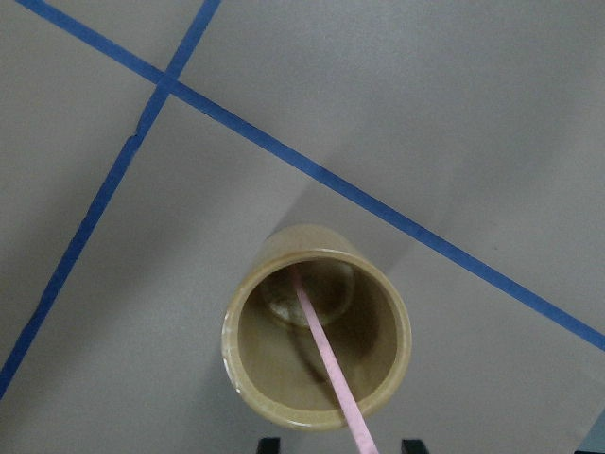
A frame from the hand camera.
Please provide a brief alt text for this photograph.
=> Pink stick in a tan cup
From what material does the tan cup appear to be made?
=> Apparently glazed ceramic or plastic
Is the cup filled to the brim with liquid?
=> No, it is not.
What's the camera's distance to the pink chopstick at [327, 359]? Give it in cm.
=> Roughly 20.8 centimetres.
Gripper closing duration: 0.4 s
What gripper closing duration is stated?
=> 0.4 s
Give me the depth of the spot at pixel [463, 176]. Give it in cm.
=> The depth is 31.2 centimetres.
